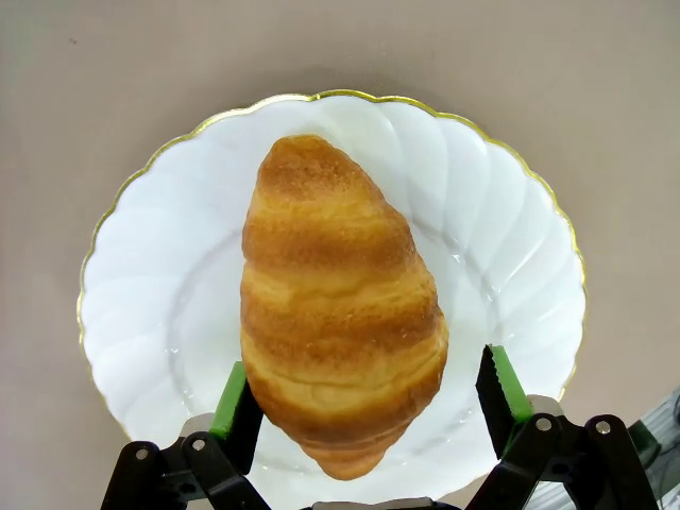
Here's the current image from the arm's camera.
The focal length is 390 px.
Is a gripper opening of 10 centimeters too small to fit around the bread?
no
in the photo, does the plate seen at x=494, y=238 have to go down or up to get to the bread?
down
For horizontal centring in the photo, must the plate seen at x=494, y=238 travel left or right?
left
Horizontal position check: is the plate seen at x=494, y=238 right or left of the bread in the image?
right
